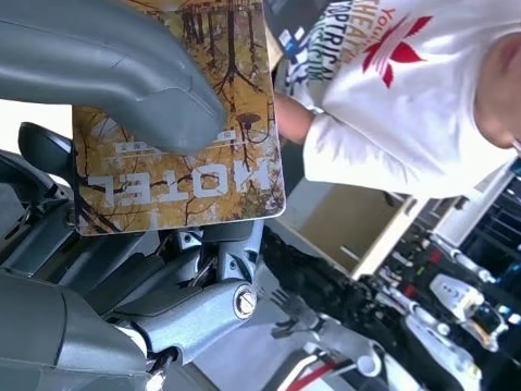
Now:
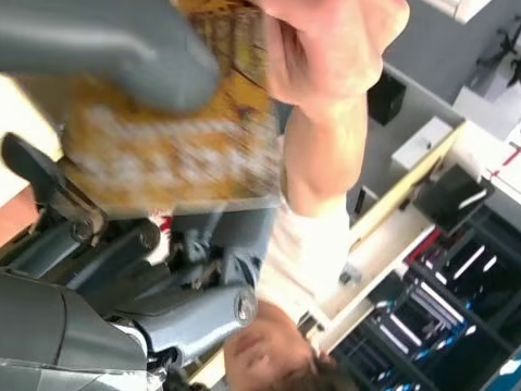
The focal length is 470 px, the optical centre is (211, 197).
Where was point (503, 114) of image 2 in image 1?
out of view
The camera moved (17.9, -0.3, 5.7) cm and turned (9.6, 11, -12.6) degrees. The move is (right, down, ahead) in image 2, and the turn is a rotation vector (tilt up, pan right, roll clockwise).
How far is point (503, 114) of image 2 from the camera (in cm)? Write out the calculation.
Same point in image 1: out of view, so can't triangulate
Depth by eye ≈ 401.6 cm
